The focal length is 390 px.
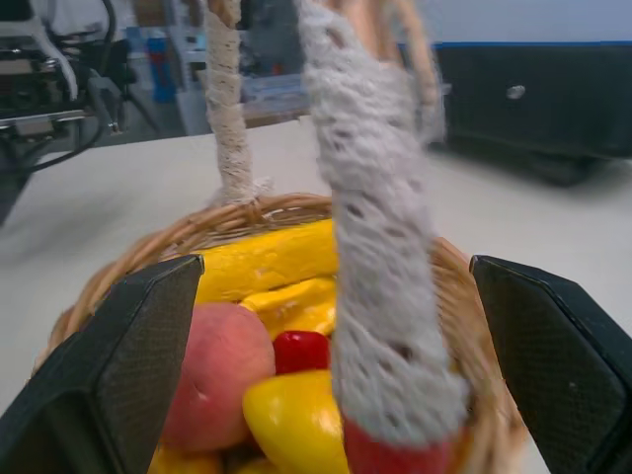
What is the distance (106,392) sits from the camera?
5.5cm

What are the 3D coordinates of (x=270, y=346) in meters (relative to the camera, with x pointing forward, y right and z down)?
(0.178, -0.018, 0.050)

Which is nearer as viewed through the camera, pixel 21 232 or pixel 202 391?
pixel 202 391

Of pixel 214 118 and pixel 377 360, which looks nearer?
pixel 377 360

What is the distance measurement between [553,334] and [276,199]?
0.632 ft

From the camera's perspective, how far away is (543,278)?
0.075 metres

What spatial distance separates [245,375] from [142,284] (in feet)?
0.323

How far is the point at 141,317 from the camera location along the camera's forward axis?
6.7 cm

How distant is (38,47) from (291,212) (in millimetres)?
187

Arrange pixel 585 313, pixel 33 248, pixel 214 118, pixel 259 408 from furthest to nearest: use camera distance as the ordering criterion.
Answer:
pixel 33 248 > pixel 214 118 > pixel 259 408 > pixel 585 313

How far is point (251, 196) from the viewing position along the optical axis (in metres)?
0.239

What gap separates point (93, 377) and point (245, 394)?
109 mm

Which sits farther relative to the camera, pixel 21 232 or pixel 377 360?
pixel 21 232

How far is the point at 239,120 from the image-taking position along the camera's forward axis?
21.2 centimetres

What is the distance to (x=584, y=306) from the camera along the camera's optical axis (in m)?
0.067

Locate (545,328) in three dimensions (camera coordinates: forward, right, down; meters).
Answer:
(0.070, 0.043, 0.017)

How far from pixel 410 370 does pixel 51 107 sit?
281mm

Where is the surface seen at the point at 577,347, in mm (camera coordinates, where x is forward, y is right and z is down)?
(63, 43, 18)

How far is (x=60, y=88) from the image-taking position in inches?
9.82

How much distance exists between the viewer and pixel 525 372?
76 millimetres

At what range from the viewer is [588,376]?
0.061 metres

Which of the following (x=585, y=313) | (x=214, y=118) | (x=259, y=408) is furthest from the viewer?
(x=214, y=118)

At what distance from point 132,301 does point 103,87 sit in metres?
0.255
